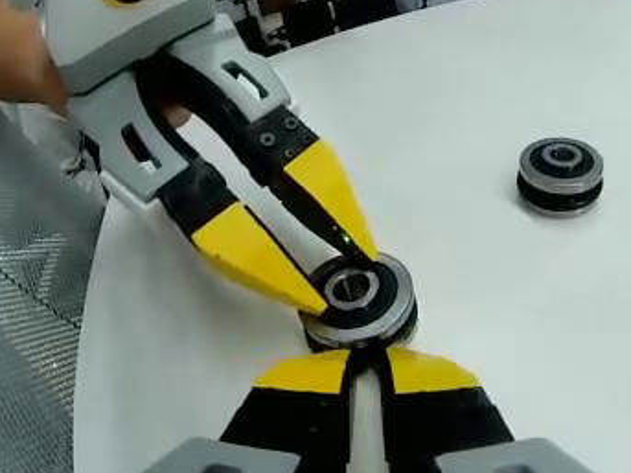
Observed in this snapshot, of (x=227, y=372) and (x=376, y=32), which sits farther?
(x=376, y=32)

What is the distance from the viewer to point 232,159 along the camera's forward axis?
0.287 m

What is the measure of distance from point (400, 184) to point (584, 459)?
15.8 cm

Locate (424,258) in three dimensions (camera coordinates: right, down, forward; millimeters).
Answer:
(45, 10, 158)

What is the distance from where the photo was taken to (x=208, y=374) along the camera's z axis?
0.474 ft

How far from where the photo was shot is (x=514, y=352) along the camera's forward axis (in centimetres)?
11.3

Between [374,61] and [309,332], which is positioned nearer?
[309,332]

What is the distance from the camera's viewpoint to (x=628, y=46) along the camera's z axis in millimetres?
257

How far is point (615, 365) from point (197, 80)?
18.7 cm

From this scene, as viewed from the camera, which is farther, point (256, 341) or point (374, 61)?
point (374, 61)

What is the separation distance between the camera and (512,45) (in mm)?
324

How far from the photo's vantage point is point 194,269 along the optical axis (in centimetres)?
19.8

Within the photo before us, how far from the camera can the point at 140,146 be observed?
0.132m

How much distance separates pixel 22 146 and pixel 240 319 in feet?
0.770

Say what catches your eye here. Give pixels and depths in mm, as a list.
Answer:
- held wheel [363,293]: 132 mm

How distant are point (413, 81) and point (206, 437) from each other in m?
0.299

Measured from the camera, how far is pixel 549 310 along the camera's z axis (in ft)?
0.390

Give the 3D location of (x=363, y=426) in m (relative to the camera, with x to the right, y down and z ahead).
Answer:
(0.013, 0.061, 0.113)
